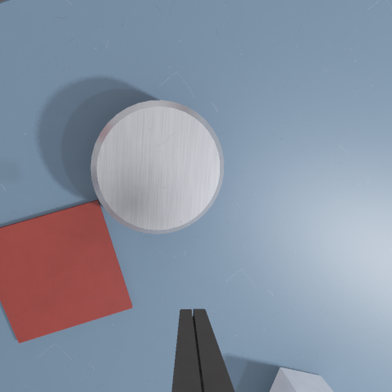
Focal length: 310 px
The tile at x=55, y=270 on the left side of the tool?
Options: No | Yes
Yes
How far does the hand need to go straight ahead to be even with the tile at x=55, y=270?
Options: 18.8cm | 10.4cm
10.4cm
